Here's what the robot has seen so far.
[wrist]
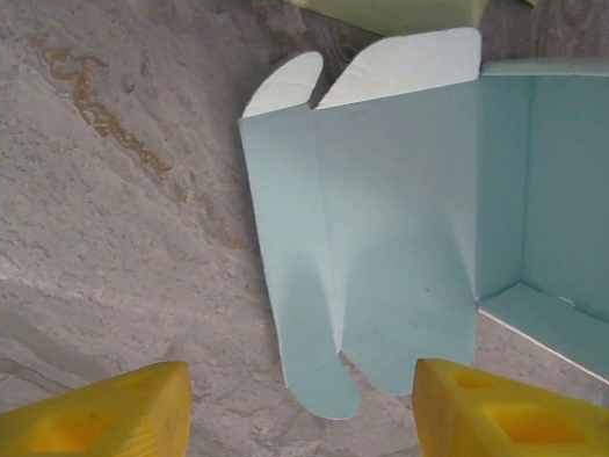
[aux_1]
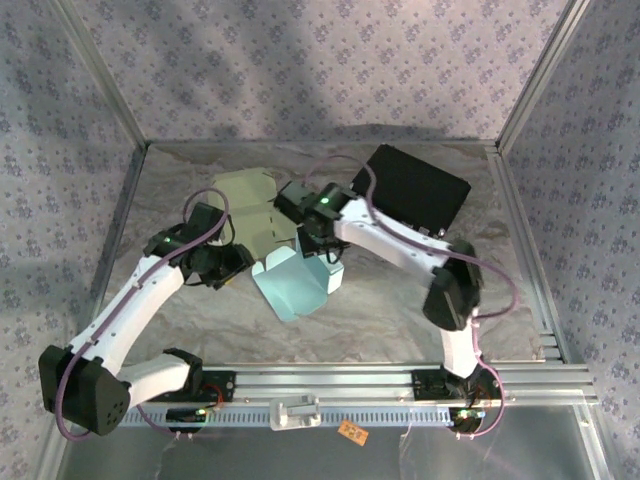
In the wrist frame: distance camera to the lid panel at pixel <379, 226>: 10.0 inches
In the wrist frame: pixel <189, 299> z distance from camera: 8.8 inches
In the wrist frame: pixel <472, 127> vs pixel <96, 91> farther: pixel <472, 127>
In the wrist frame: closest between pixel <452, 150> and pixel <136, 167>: pixel <136, 167>
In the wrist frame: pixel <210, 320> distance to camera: 9.2 inches
